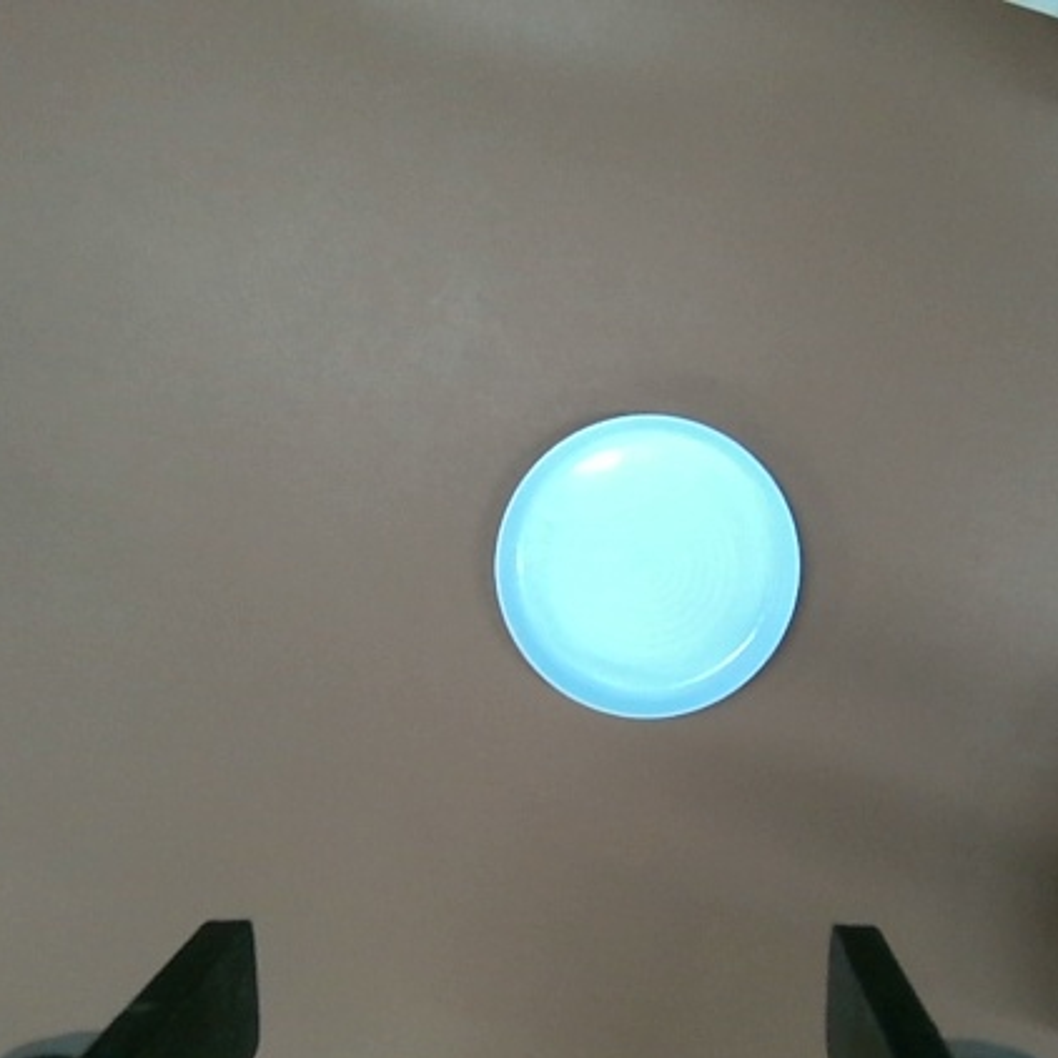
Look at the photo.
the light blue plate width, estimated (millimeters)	187
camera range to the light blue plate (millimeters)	613
